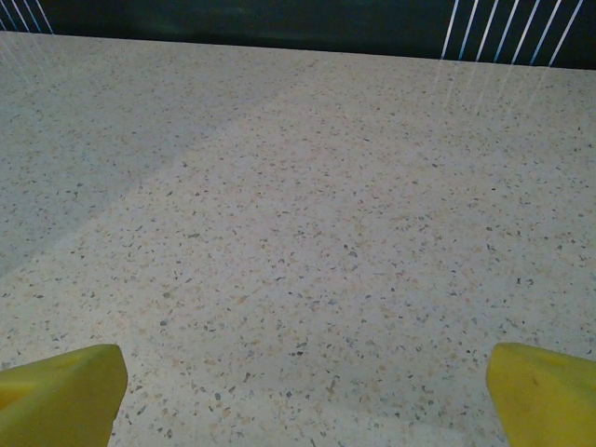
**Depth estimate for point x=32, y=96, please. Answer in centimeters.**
36.0 centimeters.

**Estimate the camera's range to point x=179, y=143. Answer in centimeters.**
30.1 centimeters.

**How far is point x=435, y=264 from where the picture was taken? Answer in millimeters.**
215 millimeters.

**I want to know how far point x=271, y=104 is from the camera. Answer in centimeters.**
33.7 centimeters.

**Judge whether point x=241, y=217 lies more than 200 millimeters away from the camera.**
Yep.

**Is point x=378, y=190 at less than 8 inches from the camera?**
Nope.

